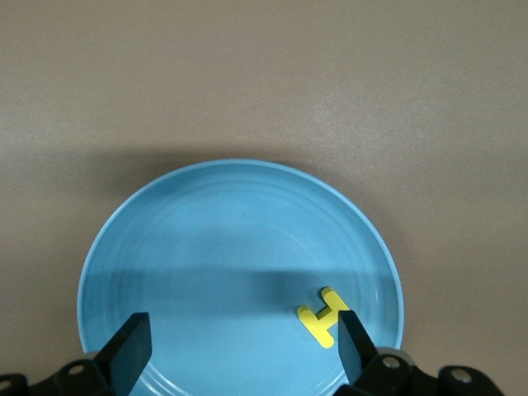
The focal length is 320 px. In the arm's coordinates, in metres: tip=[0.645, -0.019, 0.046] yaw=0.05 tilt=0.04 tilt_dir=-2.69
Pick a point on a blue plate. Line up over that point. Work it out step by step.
Blue plate: at (226, 243)
Spot straight below the gripper: (251, 281)
Offset right in the picture ≈ -0.016 m
Offset up in the picture ≈ 0.025 m
Picture right, in the arm's axes = (cos(yaw), sin(yaw)) = (cos(0.05), sin(0.05)) = (0.999, 0.050)
Picture up, in the arm's axes = (-sin(yaw), cos(yaw)) = (-0.050, 0.999)
Move = offset right × picture right + offset up × picture up = -0.016 × (0.999, 0.050) + 0.025 × (-0.050, 0.999) = (-0.017, 0.024) m
New position = tip + move = (0.645, -0.019) + (-0.017, 0.024) = (0.628, 0.005) m
Distance to move = √((-0.017)² + 0.024²) = 0.029 m
Already lined up (within 0.02 m)? 0.029 ≥ 0.02, so no
